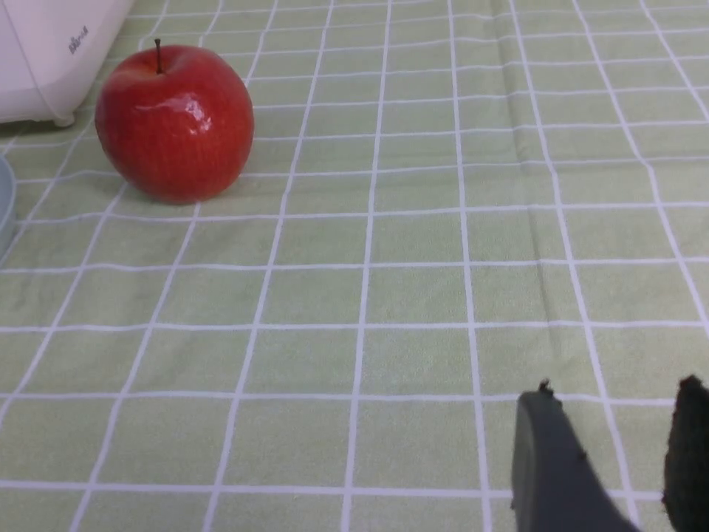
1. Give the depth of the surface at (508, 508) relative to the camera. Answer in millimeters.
around 225 millimeters
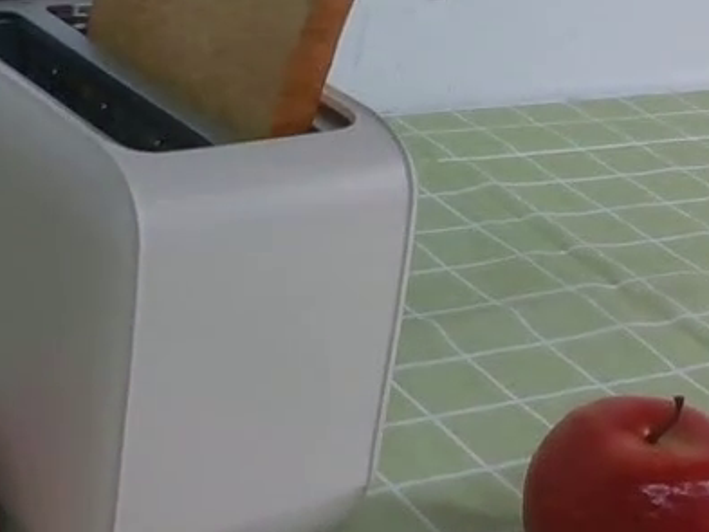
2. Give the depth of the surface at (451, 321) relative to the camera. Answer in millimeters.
around 804 millimeters
